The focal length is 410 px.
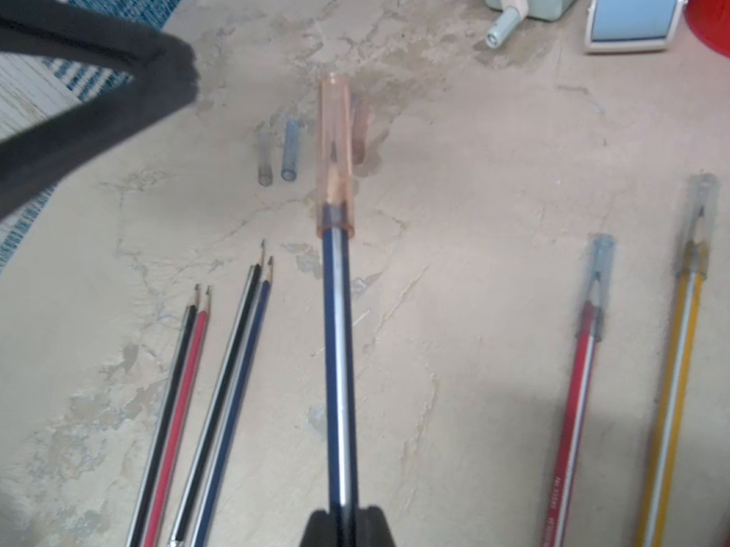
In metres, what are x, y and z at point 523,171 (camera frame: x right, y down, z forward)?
(0.085, -0.050, 0.232)

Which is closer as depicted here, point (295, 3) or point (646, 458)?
point (646, 458)

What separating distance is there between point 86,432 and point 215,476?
0.12 m

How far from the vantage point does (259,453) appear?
0.683 feet

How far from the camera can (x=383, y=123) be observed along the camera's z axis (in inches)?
11.27

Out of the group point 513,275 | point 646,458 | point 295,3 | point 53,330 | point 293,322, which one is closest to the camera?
point 646,458

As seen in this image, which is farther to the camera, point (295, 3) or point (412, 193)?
point (295, 3)

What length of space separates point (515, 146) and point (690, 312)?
0.12 m

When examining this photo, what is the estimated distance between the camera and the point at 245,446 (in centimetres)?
21.3

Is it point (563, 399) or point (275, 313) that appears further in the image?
point (275, 313)

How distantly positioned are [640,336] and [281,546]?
0.18 m

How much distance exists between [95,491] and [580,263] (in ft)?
0.96

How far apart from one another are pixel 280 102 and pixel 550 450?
0.964 feet

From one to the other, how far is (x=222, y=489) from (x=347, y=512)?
0.15 m

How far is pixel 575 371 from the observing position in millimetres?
176

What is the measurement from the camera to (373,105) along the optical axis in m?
0.30

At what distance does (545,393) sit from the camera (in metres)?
0.18

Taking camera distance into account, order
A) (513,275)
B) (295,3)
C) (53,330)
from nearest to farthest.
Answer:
(513,275), (53,330), (295,3)

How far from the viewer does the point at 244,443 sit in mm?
213

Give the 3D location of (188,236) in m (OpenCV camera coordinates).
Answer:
(-0.132, -0.025, 0.303)

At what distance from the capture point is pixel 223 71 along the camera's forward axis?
38.9cm

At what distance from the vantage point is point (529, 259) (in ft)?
0.68

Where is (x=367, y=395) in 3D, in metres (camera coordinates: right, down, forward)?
(0.001, 0.057, 0.203)
